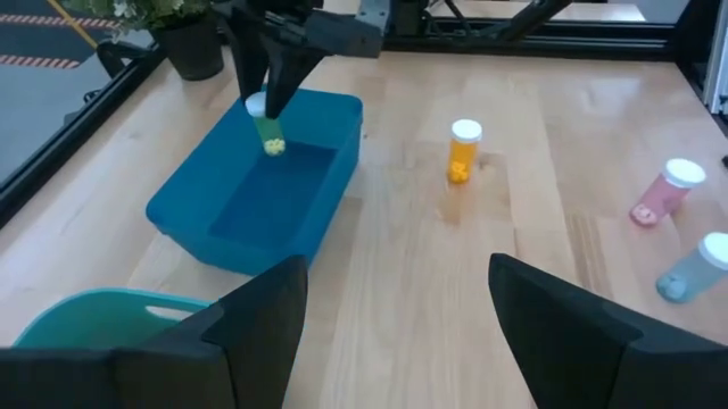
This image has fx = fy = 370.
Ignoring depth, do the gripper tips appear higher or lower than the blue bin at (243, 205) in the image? Lower
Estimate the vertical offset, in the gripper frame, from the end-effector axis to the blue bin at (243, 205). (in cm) 6.6 down
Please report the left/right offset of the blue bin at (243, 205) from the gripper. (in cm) 13.2 to the left
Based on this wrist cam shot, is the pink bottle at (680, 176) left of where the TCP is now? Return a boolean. False
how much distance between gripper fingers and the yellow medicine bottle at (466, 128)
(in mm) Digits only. 247
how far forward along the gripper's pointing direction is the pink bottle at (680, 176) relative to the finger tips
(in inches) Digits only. 6.9
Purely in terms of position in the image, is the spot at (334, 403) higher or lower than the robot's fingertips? Lower
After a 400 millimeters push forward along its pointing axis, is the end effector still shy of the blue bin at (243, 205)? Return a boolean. False
